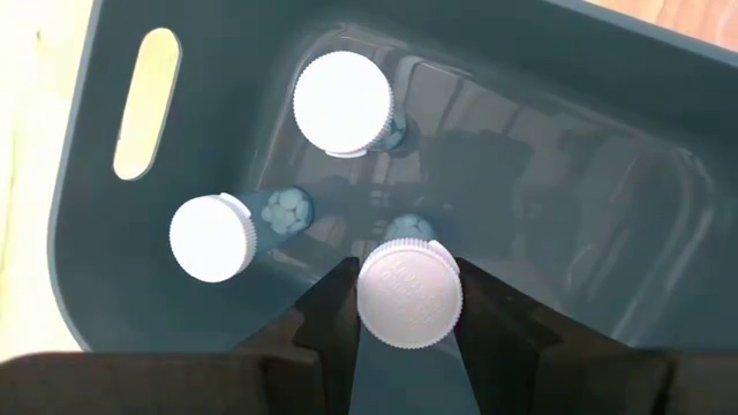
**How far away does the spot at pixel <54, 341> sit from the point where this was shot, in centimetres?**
21.2 cm

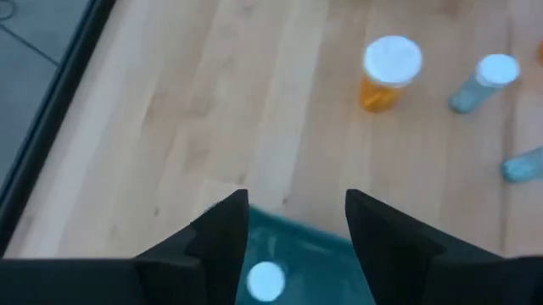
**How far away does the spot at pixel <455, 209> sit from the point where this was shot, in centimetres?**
24.6 cm

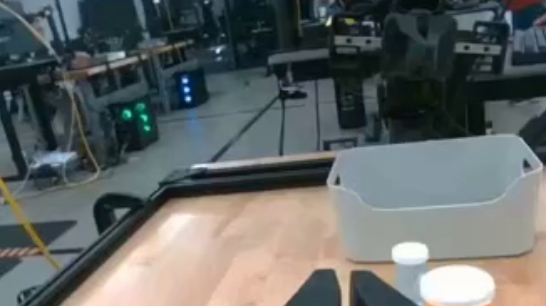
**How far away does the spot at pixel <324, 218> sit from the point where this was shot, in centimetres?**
64.2 cm

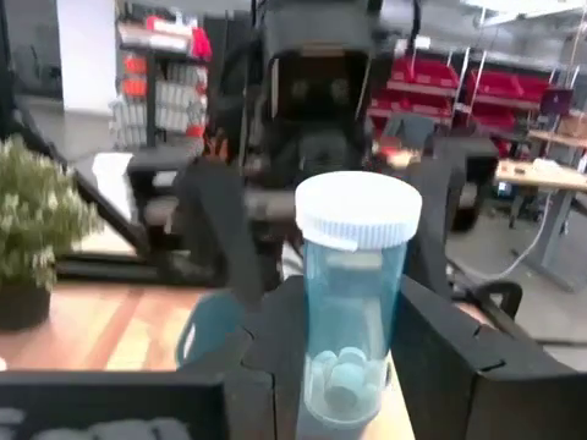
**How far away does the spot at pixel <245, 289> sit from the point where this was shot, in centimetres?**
14.2 cm

